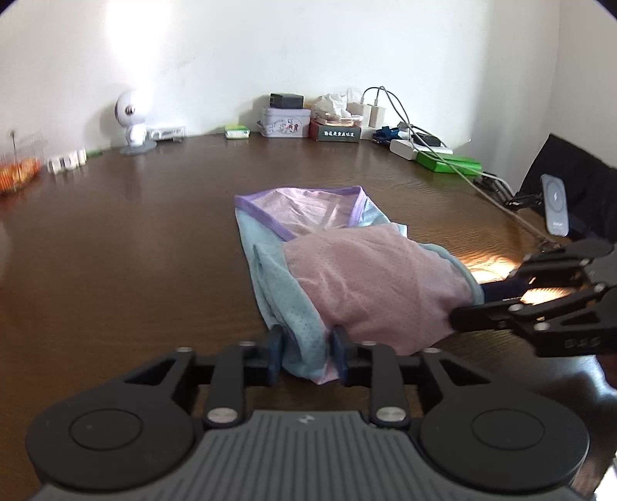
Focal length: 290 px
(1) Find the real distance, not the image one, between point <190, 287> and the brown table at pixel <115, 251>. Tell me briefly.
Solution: Roughly 99mm.
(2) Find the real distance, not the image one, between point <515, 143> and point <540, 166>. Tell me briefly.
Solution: Roughly 273mm.
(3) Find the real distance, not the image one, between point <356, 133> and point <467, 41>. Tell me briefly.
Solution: Roughly 526mm.
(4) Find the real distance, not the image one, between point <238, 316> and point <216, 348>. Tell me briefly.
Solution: Roughly 30mm.
